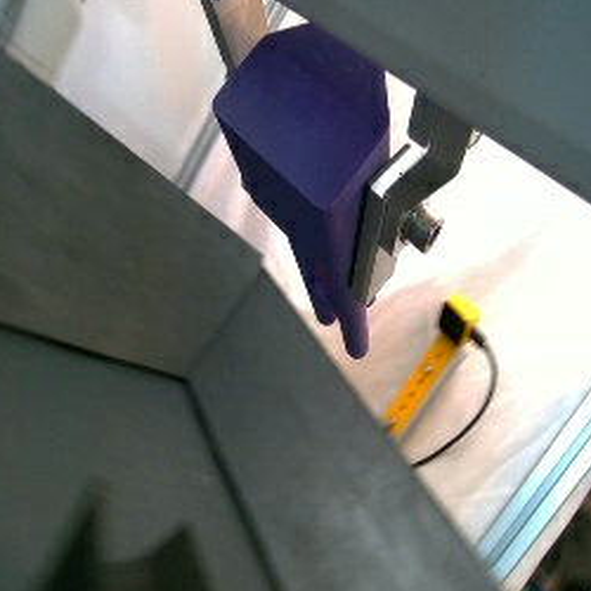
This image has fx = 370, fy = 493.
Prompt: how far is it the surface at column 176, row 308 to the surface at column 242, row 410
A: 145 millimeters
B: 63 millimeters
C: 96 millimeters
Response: A

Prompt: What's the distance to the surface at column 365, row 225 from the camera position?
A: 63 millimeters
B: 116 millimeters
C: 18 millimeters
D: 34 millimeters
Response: B

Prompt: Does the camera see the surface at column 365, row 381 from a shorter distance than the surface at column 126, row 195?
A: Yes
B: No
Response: B

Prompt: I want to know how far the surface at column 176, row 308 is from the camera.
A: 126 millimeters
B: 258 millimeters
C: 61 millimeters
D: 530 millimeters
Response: D

